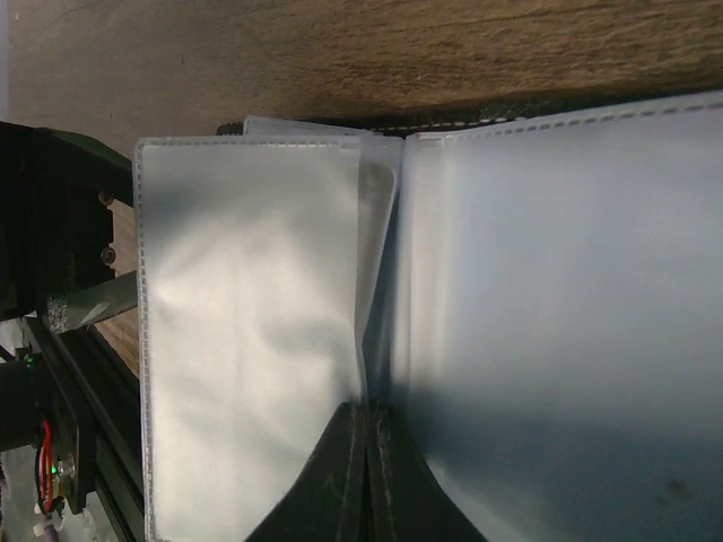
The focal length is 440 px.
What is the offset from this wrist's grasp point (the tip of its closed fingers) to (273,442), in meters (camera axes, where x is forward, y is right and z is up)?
(0.015, -0.023, -0.009)

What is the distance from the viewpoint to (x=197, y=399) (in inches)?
4.82

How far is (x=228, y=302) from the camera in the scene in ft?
0.365

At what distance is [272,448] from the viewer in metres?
0.111

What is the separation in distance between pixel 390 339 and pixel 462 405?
0.76 inches

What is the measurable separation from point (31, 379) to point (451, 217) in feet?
1.130

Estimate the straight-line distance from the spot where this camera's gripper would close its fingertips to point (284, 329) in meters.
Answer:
0.030

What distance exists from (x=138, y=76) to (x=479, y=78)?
0.181m

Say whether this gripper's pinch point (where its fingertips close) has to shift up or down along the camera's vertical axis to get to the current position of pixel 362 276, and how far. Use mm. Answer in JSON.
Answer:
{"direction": "up", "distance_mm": 33}

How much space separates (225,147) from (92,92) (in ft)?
0.666

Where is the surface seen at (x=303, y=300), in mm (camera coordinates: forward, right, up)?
(100, -13, -7)

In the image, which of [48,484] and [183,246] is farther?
[48,484]

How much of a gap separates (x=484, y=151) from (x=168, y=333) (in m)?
0.096

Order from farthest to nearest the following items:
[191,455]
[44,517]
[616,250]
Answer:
[44,517] → [191,455] → [616,250]

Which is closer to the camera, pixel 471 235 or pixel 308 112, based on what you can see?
pixel 471 235

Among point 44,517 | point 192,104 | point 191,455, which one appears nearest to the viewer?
point 191,455

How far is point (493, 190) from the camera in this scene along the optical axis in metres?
0.075

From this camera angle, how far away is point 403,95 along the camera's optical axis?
0.305 feet

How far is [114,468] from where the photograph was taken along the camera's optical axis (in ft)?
0.797

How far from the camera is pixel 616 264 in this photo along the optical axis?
0.204 feet

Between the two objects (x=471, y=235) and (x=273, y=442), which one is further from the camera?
(x=273, y=442)

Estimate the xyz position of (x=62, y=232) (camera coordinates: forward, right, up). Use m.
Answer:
(0.140, -0.095, 0.012)

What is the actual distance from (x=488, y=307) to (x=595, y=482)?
0.031 meters

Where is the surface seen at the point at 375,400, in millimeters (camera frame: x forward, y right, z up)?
(91, 3, -27)

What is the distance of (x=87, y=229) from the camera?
0.145 meters

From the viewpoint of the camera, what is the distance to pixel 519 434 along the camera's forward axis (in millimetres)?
74

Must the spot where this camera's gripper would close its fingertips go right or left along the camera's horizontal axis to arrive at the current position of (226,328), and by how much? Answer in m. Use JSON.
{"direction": "left", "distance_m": 0.036}
